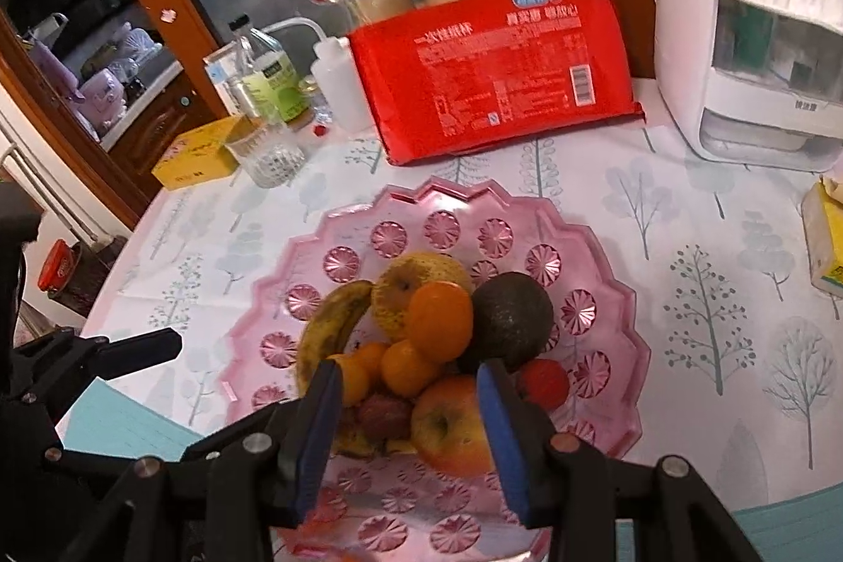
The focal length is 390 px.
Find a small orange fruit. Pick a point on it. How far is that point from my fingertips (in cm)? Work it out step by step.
Where the fingertips would meet: at (412, 374), depth ≈ 12.9 cm
Small orange fruit: at (441, 313), depth ≈ 20.2 cm
Ahead = object depth − fingertip depth = 20.2 − 12.9 = 7.3 cm
Right of the fingertips ≈ 1.6 cm
Down from the fingertips ≈ -1.2 cm
Total distance = √(ahead² + right² + down²) = √(7.3² + 1.6² + (-1.2)²) = 7.6 cm
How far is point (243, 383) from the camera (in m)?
0.251
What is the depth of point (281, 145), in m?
0.447
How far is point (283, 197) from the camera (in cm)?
45.8
